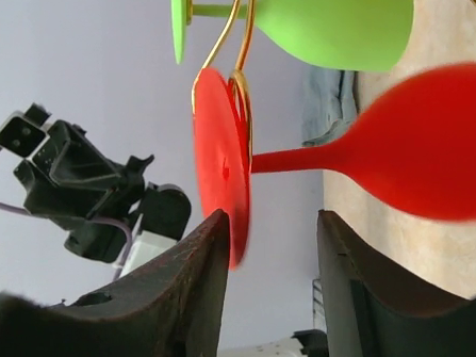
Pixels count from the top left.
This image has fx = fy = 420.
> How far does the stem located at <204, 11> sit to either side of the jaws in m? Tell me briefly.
It comes to 0.053 m to the left.
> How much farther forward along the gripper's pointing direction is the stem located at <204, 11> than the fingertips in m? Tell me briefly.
It's 0.186 m.
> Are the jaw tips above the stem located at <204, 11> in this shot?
No.
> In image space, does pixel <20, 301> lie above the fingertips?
No.
